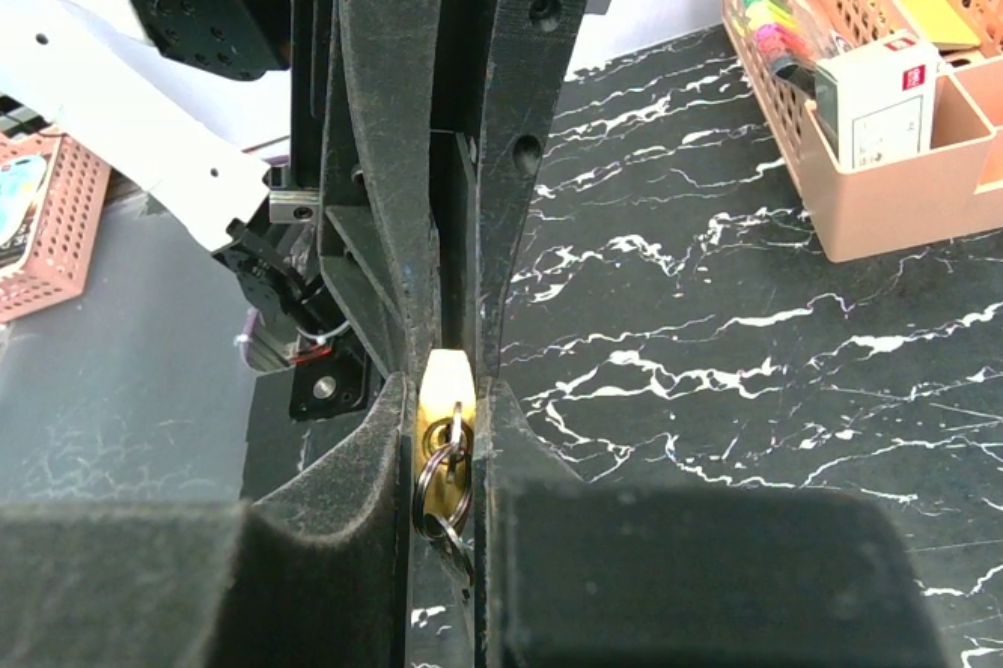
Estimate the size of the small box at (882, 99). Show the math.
Real size: about 7.4 cm
Opposite edges: (865, 46), (903, 159)
Size in the image = sqrt((903 - 865)^2 + (159 - 46)^2) = 119 px
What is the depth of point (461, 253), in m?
0.167
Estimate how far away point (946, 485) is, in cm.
35.6
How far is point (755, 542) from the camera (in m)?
0.032
